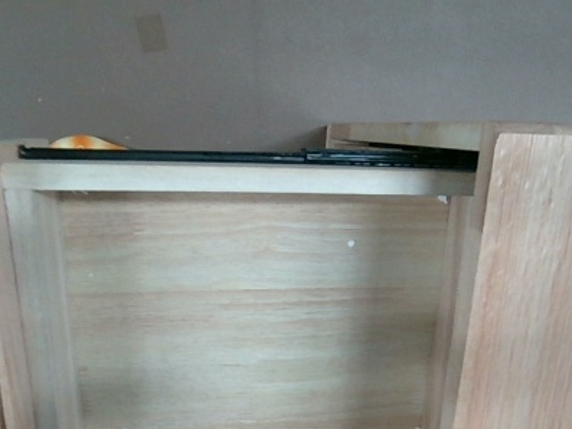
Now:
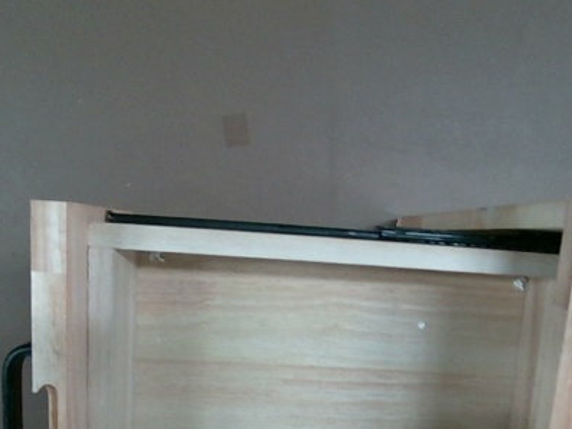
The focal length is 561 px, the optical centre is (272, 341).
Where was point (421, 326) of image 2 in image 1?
[351, 244]
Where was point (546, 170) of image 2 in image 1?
[474, 68]
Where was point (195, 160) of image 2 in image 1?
[110, 69]
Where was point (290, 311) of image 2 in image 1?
[221, 237]
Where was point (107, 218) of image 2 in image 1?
[20, 154]
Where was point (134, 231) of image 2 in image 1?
[51, 170]
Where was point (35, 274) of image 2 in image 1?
out of view
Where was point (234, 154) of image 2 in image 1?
[152, 61]
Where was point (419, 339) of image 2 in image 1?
[350, 256]
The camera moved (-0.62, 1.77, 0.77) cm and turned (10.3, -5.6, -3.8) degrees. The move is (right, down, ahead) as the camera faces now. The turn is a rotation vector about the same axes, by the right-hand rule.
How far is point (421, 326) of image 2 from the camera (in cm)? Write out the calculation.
In image 1: (351, 244)
Lens distortion: small
Without the rotation = (351, 244) rotated by (-10.3, 5.6, 3.8) degrees = (409, 352)
Disparity in y = 352 − 326 = 26 px
Pixels from centre = 352 − 341 = 11 px
Depth = (focal length × move down − pixels from centre × move ahead) ÷ disparity = (561 × 1.77 − 11 × 0.77) ÷ 26 = (992.97 − 8.47) ÷ 26 = 984.5 ÷ 26 = 37.9 cm
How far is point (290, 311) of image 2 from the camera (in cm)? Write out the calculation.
In image 1: (221, 237)
Lens distortion: small
Without the rotation = (221, 237) rotated by (-10.3, 5.6, 3.8) degrees = (280, 338)
Disparity in y = 338 − 311 = 27 px
Pixels from centre = 338 − 341 = -3 px
Depth = (focal length × move down − pixels from centre × move ahead) ÷ disparity = (561 × 1.77 − (-3) × 0.77) ÷ 27 = (992.97 − (-2.31)) ÷ 27 = 995.28 ÷ 27 = 36.9 cm
